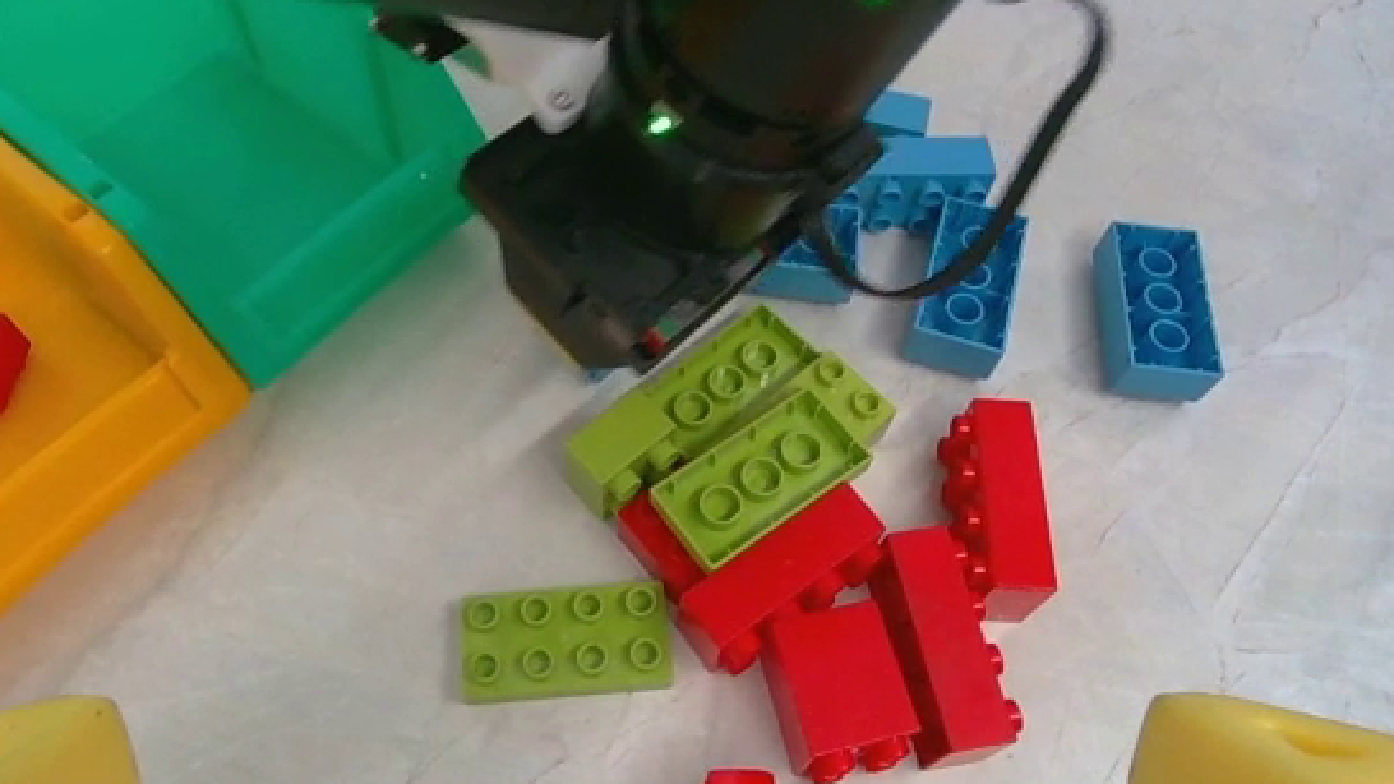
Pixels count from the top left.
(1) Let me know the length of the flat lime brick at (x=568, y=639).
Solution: 65 mm.
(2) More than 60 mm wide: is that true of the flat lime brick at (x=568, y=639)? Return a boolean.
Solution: False
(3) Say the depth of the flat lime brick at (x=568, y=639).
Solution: 305 mm.
